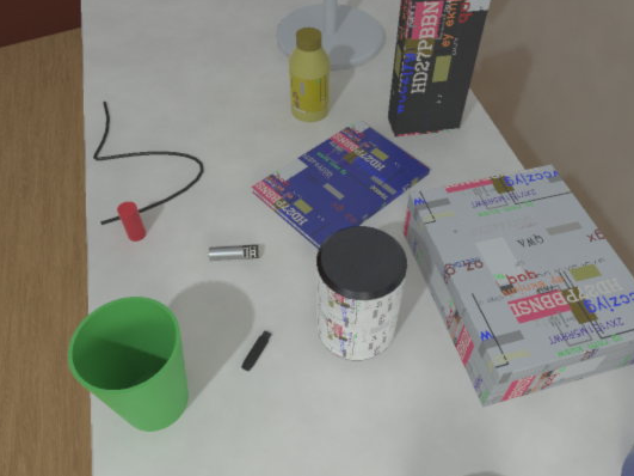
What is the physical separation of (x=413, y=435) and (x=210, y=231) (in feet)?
0.971

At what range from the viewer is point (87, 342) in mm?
449

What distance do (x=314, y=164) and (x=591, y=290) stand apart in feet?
1.074

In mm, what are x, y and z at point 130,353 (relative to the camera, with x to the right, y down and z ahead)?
(-156, 96, 495)

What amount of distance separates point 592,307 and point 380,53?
0.492 meters

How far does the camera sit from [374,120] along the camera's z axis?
740 millimetres

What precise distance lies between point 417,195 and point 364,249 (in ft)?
0.419

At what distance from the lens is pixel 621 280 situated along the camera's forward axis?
508mm

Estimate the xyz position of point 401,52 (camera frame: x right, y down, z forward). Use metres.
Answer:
(0.094, -0.205, 0.638)

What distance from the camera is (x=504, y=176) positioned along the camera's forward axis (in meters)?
0.589

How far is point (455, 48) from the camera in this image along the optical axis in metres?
0.630

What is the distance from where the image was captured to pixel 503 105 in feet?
4.286

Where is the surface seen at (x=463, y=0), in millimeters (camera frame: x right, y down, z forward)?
(150, -242, 586)

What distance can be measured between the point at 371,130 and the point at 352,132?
0.024 metres

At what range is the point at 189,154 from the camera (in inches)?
27.38

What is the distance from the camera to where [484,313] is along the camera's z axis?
48.8 centimetres

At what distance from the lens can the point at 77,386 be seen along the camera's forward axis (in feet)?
4.777
